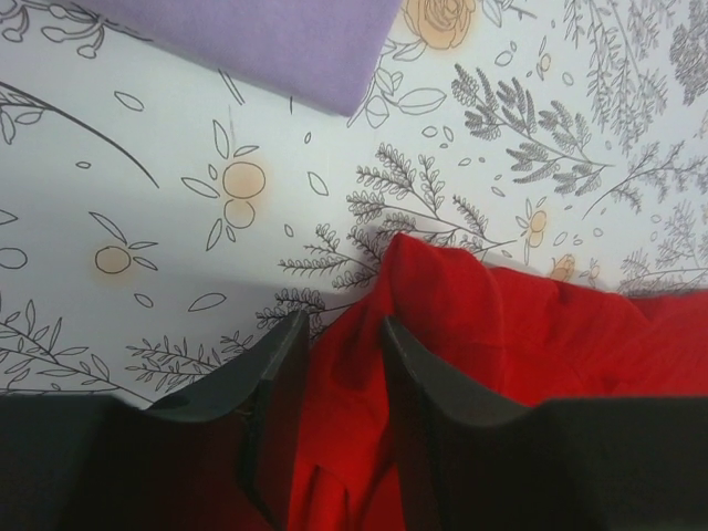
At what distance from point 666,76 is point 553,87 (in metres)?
0.085

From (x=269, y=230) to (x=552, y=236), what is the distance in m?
0.143

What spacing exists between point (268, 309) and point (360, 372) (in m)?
0.038

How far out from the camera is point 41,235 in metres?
0.107

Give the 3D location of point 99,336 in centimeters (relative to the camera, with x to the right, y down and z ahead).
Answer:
(-6.9, 1.9, 12.1)

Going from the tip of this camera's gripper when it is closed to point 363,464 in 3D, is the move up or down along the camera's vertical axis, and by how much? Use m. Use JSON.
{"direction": "down", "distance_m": 0.056}

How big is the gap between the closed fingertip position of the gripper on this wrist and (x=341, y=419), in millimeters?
34

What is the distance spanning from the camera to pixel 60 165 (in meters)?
0.105

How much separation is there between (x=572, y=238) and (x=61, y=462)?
231 mm

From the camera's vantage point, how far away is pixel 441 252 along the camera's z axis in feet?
0.489

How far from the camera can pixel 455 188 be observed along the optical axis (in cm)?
16.9

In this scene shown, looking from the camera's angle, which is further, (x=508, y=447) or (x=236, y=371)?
(x=236, y=371)

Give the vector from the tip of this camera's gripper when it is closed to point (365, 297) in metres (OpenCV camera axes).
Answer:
(0.009, -0.008, 0.013)

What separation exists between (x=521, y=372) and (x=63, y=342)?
0.189m

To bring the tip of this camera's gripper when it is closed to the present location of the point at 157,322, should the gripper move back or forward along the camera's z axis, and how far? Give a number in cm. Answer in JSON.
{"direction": "back", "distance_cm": 2.1}

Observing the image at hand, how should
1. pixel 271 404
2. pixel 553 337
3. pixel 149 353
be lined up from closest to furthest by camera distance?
pixel 271 404 < pixel 149 353 < pixel 553 337

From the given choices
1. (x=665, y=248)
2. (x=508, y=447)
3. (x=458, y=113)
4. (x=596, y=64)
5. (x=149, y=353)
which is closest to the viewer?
(x=508, y=447)

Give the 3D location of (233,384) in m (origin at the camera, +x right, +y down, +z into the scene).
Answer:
(-0.022, 0.022, 0.085)

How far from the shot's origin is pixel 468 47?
0.152 metres

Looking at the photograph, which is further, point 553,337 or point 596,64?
point 553,337

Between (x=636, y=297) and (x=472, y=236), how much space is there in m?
0.158

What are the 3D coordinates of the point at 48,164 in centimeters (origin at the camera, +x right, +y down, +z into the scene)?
(-7.2, -2.5, 10.4)

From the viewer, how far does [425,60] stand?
0.477ft

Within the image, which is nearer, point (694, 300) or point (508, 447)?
point (508, 447)

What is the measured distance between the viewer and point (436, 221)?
6.65 inches

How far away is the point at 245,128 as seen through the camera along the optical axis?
0.124 m

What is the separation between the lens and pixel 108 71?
0.104 meters
